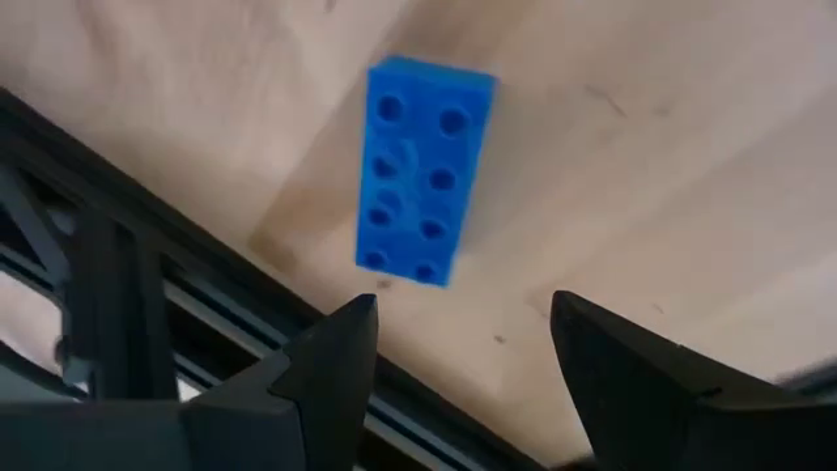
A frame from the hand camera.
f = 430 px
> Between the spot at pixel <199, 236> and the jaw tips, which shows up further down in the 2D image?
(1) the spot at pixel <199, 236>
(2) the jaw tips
(2) the jaw tips
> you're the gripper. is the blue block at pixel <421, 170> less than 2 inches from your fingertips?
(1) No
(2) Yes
(2) Yes
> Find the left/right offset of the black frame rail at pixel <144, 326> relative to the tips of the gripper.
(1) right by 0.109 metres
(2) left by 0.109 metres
(2) left by 0.109 metres
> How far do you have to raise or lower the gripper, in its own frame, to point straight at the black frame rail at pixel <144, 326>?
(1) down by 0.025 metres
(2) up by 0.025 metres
(1) down by 0.025 metres
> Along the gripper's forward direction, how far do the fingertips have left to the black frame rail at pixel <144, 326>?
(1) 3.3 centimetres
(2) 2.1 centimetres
(1) 3.3 centimetres
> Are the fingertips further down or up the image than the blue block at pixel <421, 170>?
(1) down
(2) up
(1) down
